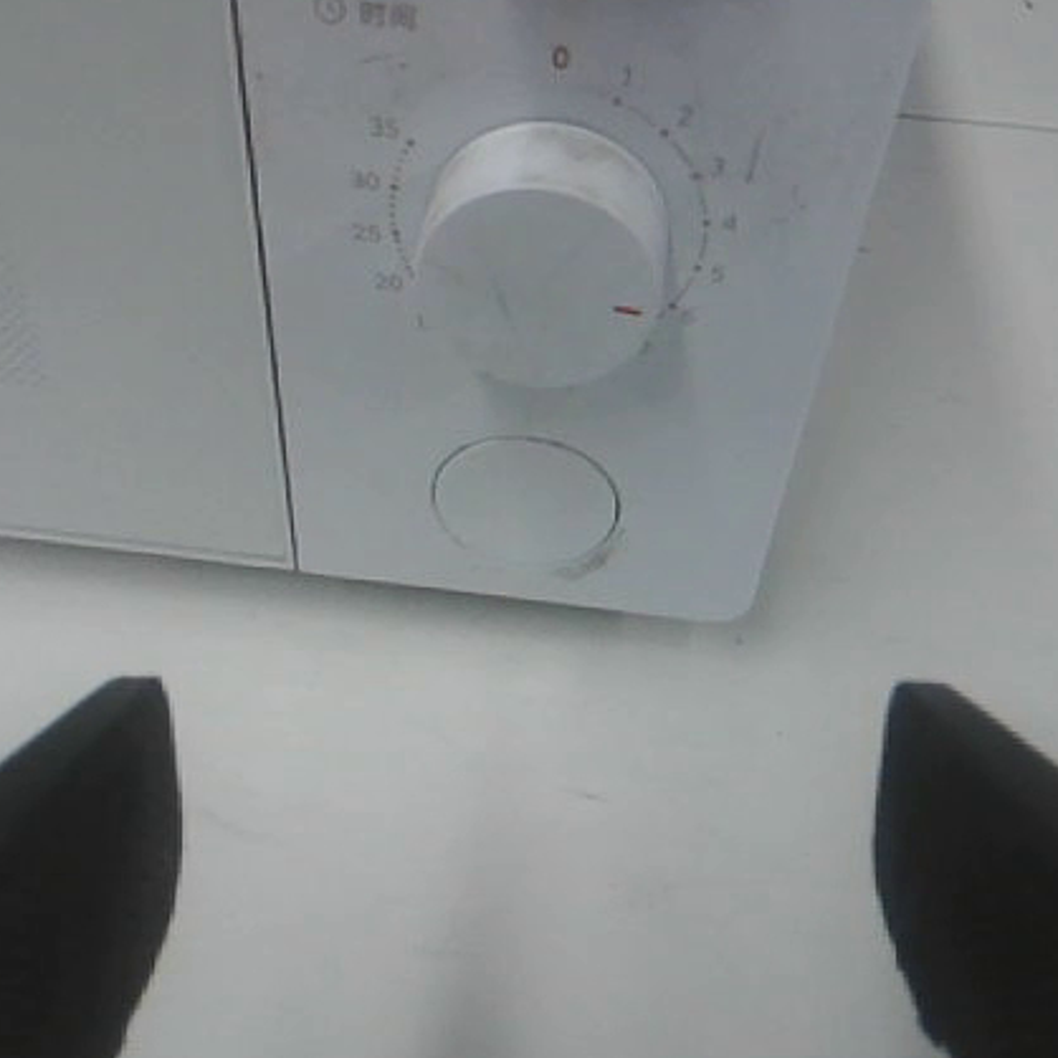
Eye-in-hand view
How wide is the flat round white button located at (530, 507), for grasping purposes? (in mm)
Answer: 35
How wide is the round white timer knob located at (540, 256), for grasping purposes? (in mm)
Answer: 35
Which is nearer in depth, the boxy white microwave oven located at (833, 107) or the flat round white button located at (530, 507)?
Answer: boxy white microwave oven
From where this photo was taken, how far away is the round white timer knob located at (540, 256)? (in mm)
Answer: 180
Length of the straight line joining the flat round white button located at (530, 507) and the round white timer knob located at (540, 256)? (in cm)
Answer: 7
